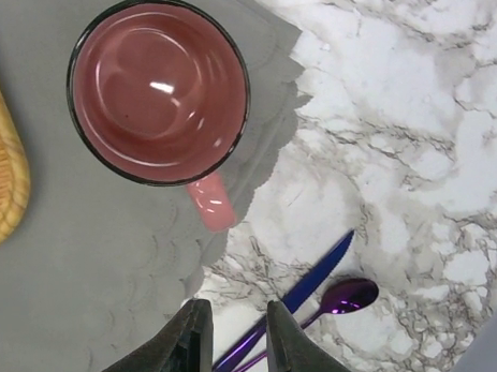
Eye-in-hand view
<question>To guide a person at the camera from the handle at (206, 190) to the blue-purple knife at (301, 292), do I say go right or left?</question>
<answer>right</answer>
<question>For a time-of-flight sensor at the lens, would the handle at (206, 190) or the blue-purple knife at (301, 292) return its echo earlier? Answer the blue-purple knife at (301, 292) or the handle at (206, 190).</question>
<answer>the handle</answer>
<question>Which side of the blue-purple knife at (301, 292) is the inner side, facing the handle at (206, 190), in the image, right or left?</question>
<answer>left</answer>
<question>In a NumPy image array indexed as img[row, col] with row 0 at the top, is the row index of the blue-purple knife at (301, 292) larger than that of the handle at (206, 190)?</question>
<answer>yes</answer>
